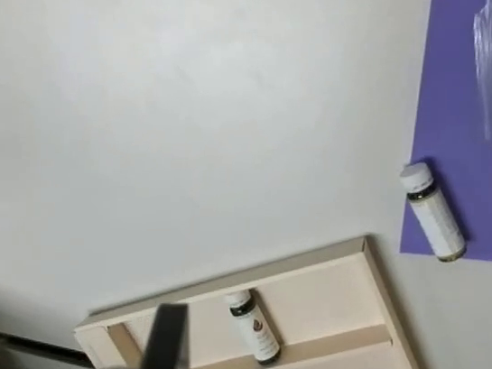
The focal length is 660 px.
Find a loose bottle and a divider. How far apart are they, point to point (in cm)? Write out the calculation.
Loose bottle: at (435, 213), depth ≈ 49.3 cm
Divider: at (332, 350), depth ≈ 58.1 cm
Difference across the image ≈ 13.2 cm
Depth difference = 58.1 - 49.3 = 8.8 cm
Total distance = √(difference across the image² + depth difference²) = √(13.2² + 8.8²) = 15.9 cm
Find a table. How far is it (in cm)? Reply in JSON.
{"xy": [135, 154], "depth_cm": 54.3}
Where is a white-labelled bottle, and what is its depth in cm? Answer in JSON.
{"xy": [255, 328], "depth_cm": 57.9}
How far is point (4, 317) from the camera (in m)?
0.665
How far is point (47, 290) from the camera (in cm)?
63.6
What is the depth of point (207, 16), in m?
0.476
